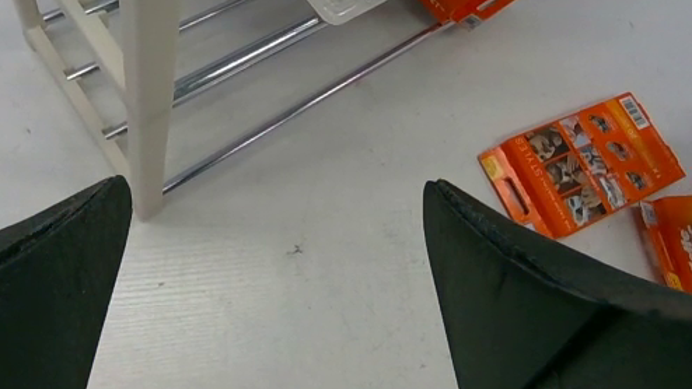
how far is the hand from the orange pack @ (566, 174) at the finger tips
Measure in m. Round it.

0.43

